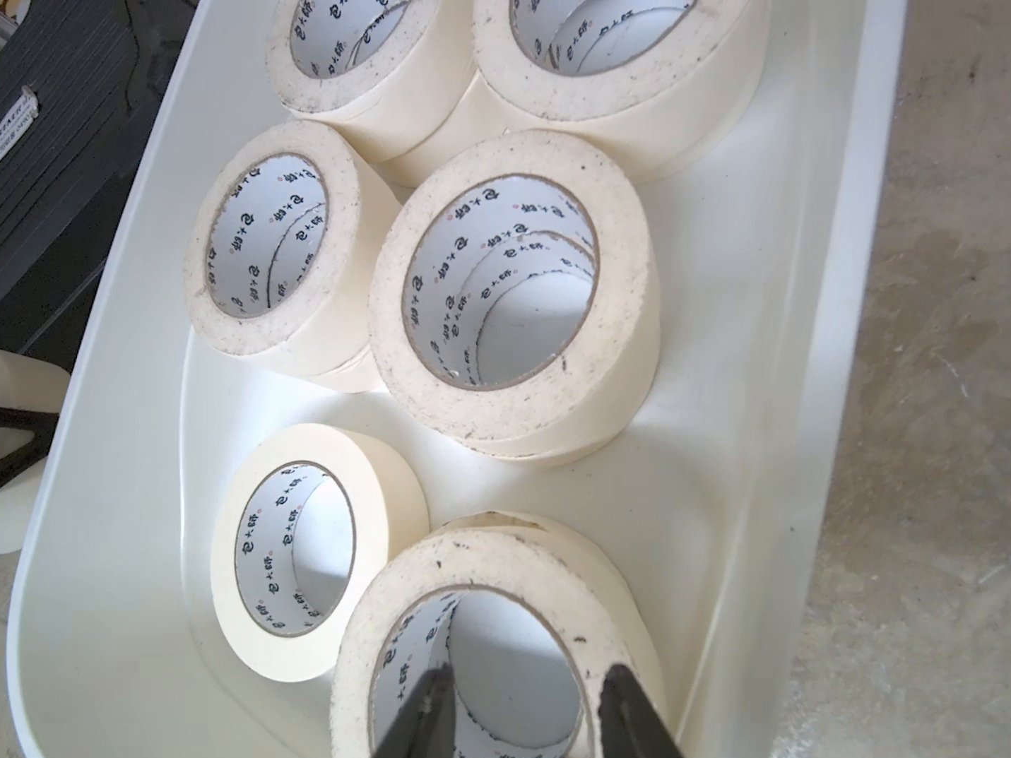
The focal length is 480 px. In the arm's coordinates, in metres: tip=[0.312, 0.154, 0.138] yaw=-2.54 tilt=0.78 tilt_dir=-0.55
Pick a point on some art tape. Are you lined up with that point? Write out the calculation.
Art tape: pixel (300, 207)
Spot straight below the gripper: (589, 645)
Gap right in the picture ≈ -0.168 m
Gap up in the picture ≈ 0.202 m
Picture right, in the arm's axes = (cos(yaw), sin(yaw)) = (cos(-2.54), sin(-2.54)) = (-0.824, -0.566)
Picture up, in the arm's axes = (-sin(yaw), cos(yaw)) = (0.566, -0.824)
Move = gap right * picture right + gap up * picture up = -0.168 * (-0.824, -0.566) + 0.202 * (0.566, -0.824) = (0.253, -0.071) m
New position = tip + move = (0.312, 0.154) + (0.253, -0.071) = (0.565, 0.083) m
Length of the move = sqrt(0.253^2 + (-0.071)^2) = 0.263 m
Lined up (within 0.02 m)? 0.263 >= 0.02, so no
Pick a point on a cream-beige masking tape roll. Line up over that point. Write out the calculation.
Cream-beige masking tape roll: pixel (323, 501)
Spot straight below the gripper: (589, 645)
Gap right in the picture ≈ -0.177 m
Gap up in the picture ≈ 0.050 m
Picture right, in the arm's axes = (cos(yaw), sin(yaw)) = (cos(-2.54), sin(-2.54)) = (-0.824, -0.566)
Picture up, in the arm's axes = (-sin(yaw), cos(yaw)) = (0.566, -0.824)
Move = gap right * picture right + gap up * picture up = -0.177 * (-0.824, -0.566) + 0.050 * (0.566, -0.824) = (0.174, 0.059) m
New position = tip + move = (0.312, 0.154) + (0.174, 0.059) = (0.486, 0.213) m
Length of the move = sqrt(0.174^2 + 0.059^2) = 0.184 m
Lined up before moving (within 0.02 m)? 0.184 >= 0.02, so no
